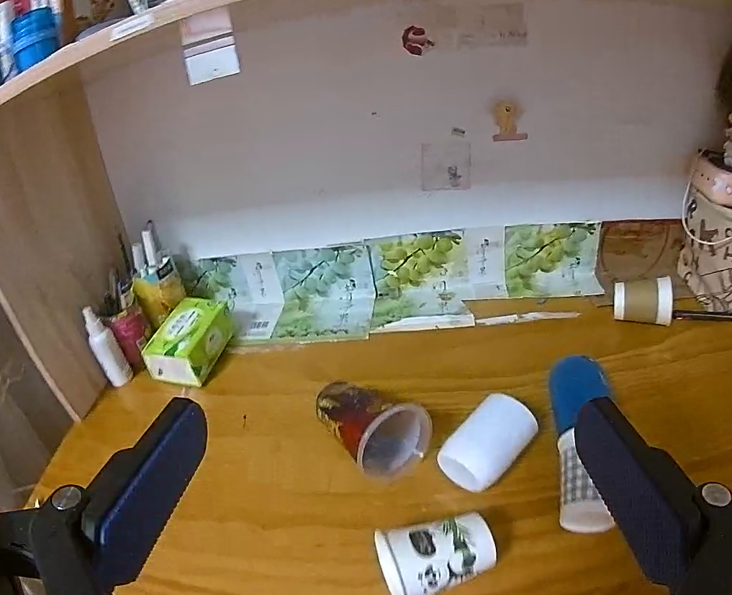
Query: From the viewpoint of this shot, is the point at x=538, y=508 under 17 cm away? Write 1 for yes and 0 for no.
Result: 0
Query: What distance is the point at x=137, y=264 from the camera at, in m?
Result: 0.639 m
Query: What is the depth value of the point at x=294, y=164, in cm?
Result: 61.5 cm
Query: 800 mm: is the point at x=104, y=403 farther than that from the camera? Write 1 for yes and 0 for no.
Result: 0
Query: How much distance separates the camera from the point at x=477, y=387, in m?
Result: 0.515 m
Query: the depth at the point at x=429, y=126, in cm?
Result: 56.4 cm
